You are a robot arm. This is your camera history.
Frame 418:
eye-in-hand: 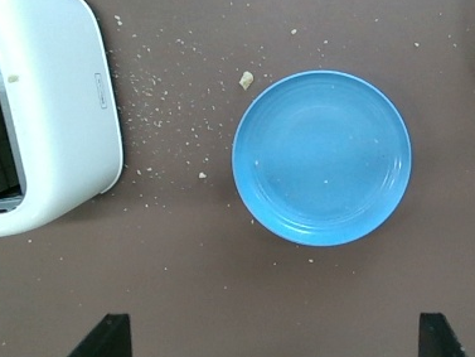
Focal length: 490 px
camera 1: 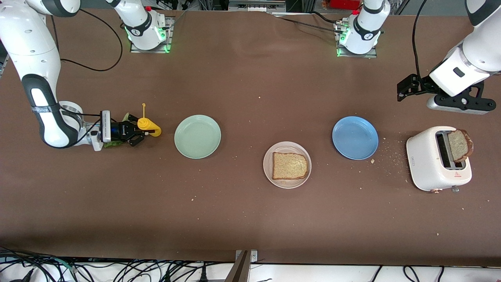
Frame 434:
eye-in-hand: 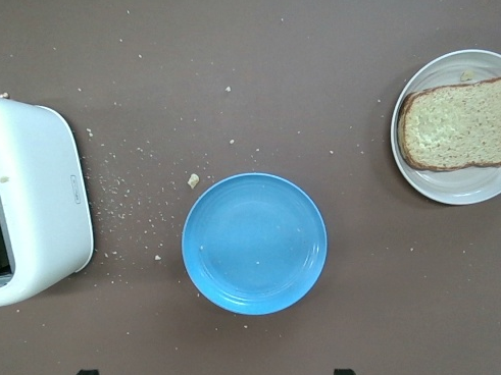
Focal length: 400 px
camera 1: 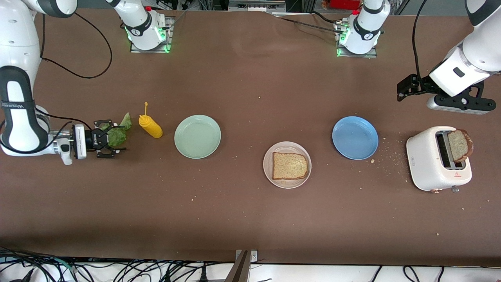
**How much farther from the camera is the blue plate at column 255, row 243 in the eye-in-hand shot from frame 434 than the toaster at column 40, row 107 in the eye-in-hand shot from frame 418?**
0.157 m

